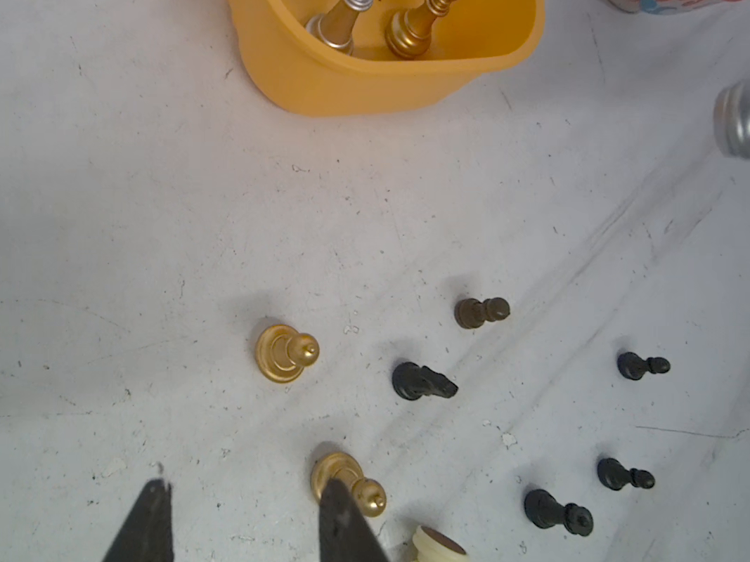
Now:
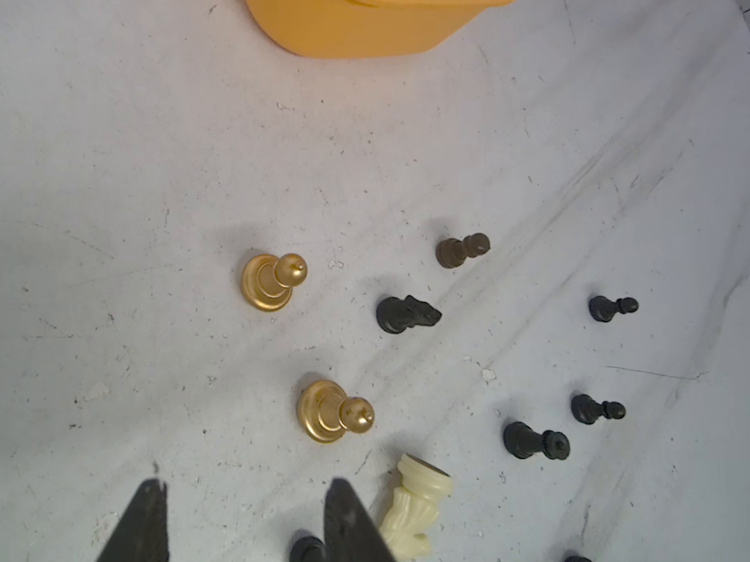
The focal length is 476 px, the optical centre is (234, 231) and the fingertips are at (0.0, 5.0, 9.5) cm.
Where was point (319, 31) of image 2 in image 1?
[322, 97]
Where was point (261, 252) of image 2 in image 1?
[275, 321]
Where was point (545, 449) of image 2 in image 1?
[567, 523]
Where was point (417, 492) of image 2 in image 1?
out of view
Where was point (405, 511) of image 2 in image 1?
out of view
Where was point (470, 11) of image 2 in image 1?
[467, 76]
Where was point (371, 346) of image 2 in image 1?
[386, 413]
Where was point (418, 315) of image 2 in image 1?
[434, 386]
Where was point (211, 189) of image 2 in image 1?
[227, 257]
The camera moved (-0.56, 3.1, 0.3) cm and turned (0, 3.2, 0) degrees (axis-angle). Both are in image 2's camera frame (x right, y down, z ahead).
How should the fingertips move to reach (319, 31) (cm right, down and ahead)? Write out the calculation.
In image 1: (322, 97)
Lens distortion: small
With the camera's turn undone = (322, 97) rotated by (0, -3.2, 0) degrees = (295, 98)
Parallax in y = 98 - 31 = 67 px
Pixels from centre = 98 - 231 = -133 px
Depth = (focal length * move down - pixels from centre * move ahead) / parallax = (476 * 3.1 - (-133) * 0.3) / 67 = (1475.6 - (-39.9)) / 67 = 1515.5 / 67 = 22.6 cm
Right of the camera: about 4.1 cm
Down from the camera: about -9.0 cm
From the fingertips = (right, down, depth) - fingertips = (4.1, -9.0, 22.6) - (0.0, 5.0, 9.5) = (4.1, -14.0, 13.1) cm
Would closing now pinch that exact spot? no
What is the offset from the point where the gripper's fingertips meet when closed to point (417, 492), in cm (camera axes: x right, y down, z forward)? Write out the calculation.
In image 1: out of view, so can't triangulate
Depth by eye: about 20.9 cm
Right of the camera: about 8.0 cm
Down from the camera: about 10.7 cm
From the fingertips = (right, down, depth) - fingertips = (8.0, 10.7, 20.9) - (0.0, 5.0, 9.5) = (8.0, 5.7, 11.4) cm
Would closing now pinch that exact spot? no
